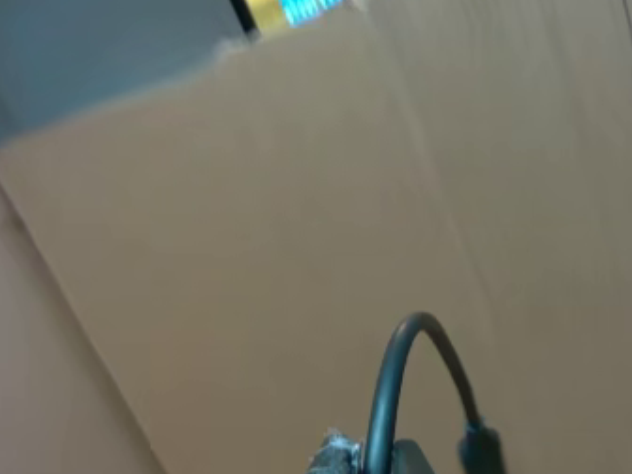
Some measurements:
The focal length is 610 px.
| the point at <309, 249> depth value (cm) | 65.5 |
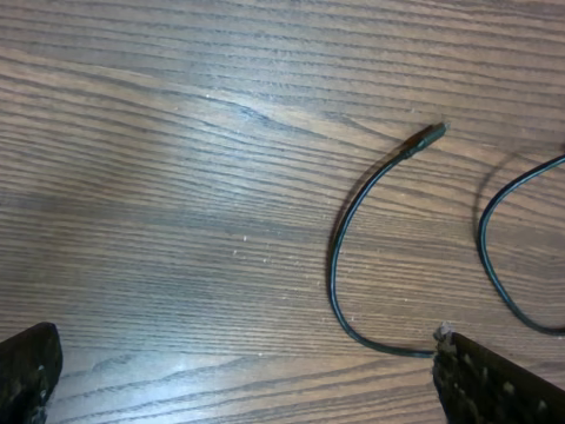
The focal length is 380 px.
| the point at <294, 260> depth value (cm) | 25.4 |
